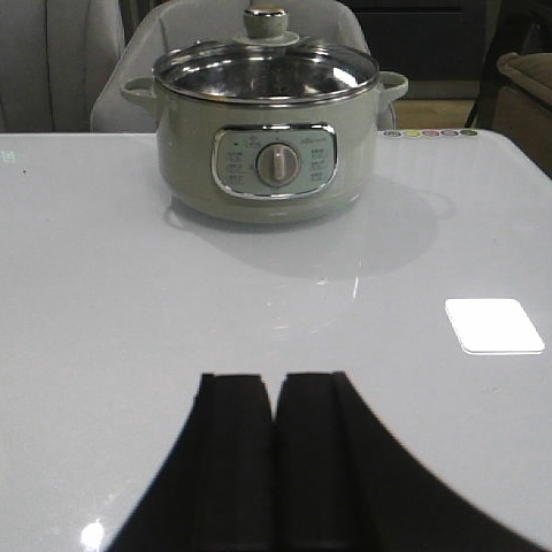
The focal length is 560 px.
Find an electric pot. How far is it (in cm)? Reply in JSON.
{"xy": [267, 114], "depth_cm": 51.3}
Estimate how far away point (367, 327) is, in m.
0.458
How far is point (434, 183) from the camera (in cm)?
69.3
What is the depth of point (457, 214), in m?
0.627
